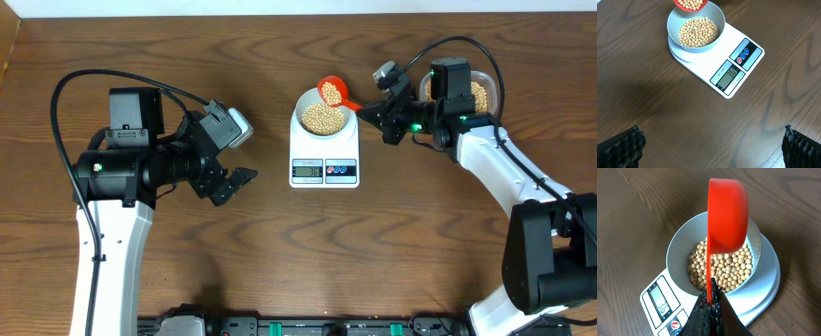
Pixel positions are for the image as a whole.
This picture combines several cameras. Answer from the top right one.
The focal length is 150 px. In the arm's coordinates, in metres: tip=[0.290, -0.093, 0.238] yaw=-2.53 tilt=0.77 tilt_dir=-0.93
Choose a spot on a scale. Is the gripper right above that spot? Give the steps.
Scale: pixel (703, 70)
Spot straight below the gripper: (716, 134)
Offset right in the image ~ -0.030 m
Offset up in the image ~ 0.137 m
Image right, in the arm's axes = (cos(yaw), sin(yaw)) = (cos(-2.53), sin(-2.53)) = (-0.819, -0.574)
Image up, in the arm's axes = (-sin(yaw), cos(yaw)) = (0.574, -0.819)
Move = offset right * image right + offset up * image up = -0.030 * (-0.819, -0.574) + 0.137 * (0.574, -0.819) = (0.103, -0.095) m
New position = tip + move = (0.290, -0.093) + (0.103, -0.095) = (0.393, -0.188) m
Distance to move = sqrt(0.103**2 + (-0.095)**2) = 0.140 m
Lined up (within 0.02 m)? 0.140 >= 0.02, so no
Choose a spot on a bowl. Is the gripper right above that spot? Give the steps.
Bowl: pixel (672, 26)
Spot straight below the gripper: (716, 134)
Offset right in the image ~ -0.094 m
Offset up in the image ~ 0.219 m
Image right, in the arm's axes = (cos(yaw), sin(yaw)) = (cos(-2.53), sin(-2.53)) = (-0.819, -0.574)
Image up, in the arm's axes = (-sin(yaw), cos(yaw)) = (0.574, -0.819)
Move = offset right * image right + offset up * image up = -0.094 * (-0.819, -0.574) + 0.219 * (0.574, -0.819) = (0.203, -0.125) m
New position = tip + move = (0.290, -0.093) + (0.203, -0.125) = (0.493, -0.218) m
Distance to move = sqrt(0.203**2 + (-0.125)**2) = 0.238 m
Lined up (within 0.02 m)? 0.238 >= 0.02, so no
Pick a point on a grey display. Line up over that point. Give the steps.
Grey display: pixel (730, 74)
Spot straight below the gripper: (716, 134)
Offset right in the image ~ 0.031 m
Offset up in the image ~ 0.130 m
Image right, in the arm's axes = (cos(yaw), sin(yaw)) = (cos(-2.53), sin(-2.53)) = (-0.819, -0.574)
Image up, in the arm's axes = (-sin(yaw), cos(yaw)) = (0.574, -0.819)
Move = offset right * image right + offset up * image up = 0.031 * (-0.819, -0.574) + 0.130 * (0.574, -0.819) = (0.049, -0.124) m
New position = tip + move = (0.290, -0.093) + (0.049, -0.124) = (0.339, -0.217) m
Distance to move = sqrt(0.049**2 + (-0.124)**2) = 0.133 m
Lined up before moving (within 0.02 m)? 0.133 >= 0.02, so no
